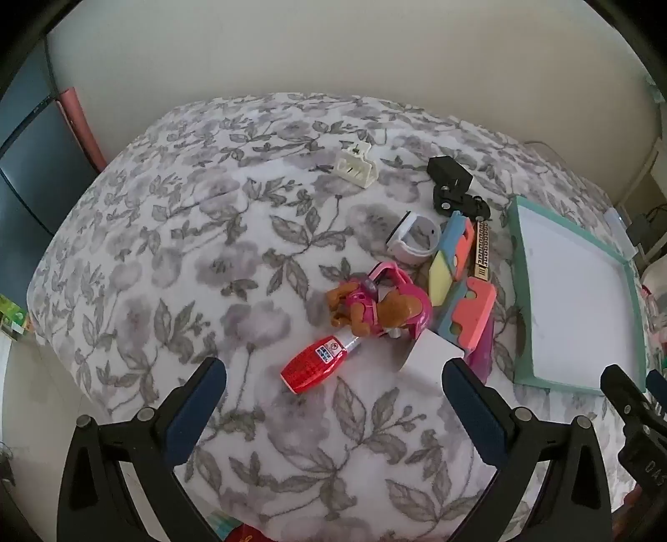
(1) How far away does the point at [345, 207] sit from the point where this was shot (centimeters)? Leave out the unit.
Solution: 28.8
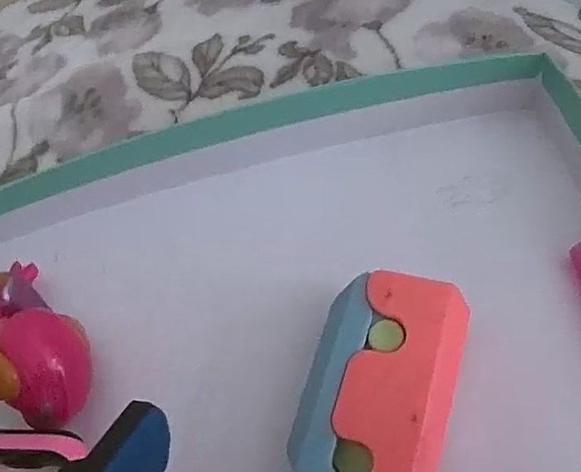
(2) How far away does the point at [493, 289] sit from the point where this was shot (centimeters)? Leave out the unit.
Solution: 16.5
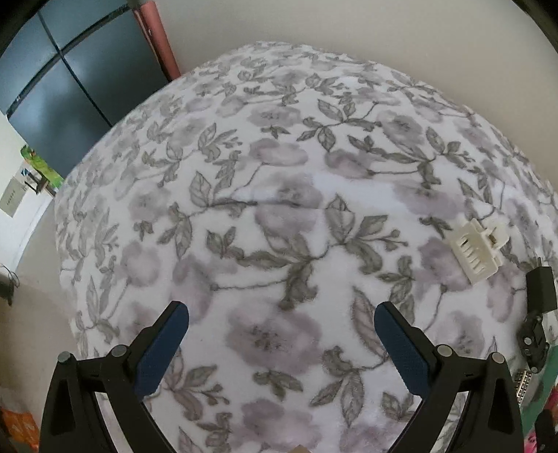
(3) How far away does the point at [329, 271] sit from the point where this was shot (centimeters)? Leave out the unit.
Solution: 17.4
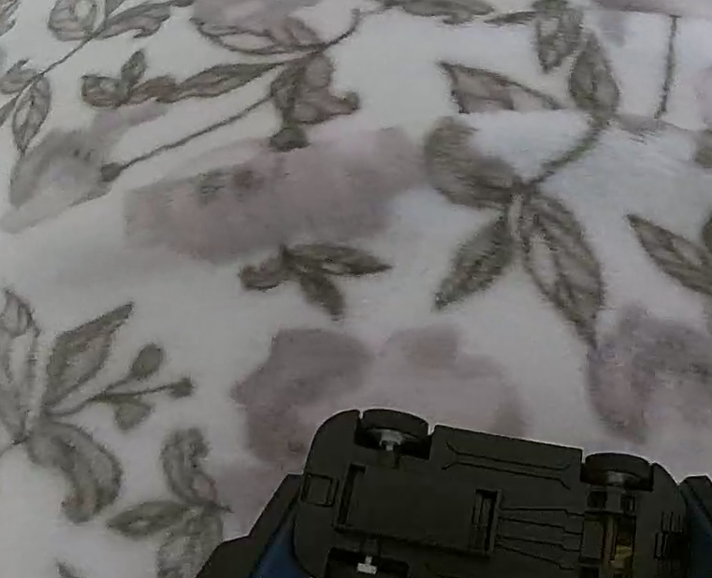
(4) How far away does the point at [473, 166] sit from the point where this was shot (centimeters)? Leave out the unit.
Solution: 14.4
